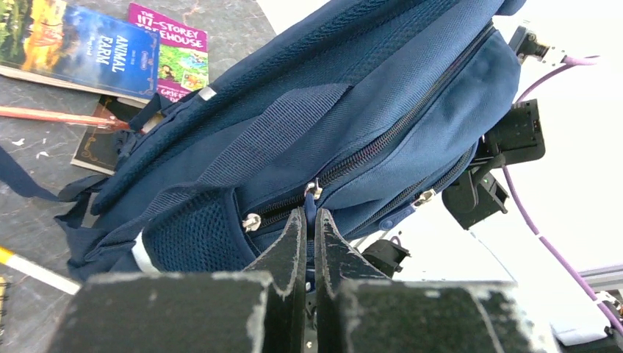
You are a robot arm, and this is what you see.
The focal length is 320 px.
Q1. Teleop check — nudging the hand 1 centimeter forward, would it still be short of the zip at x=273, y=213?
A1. Yes

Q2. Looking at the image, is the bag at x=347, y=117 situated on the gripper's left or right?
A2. Right

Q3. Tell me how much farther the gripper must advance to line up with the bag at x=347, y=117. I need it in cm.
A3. 5.7 centimeters

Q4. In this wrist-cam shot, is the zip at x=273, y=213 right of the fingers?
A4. No

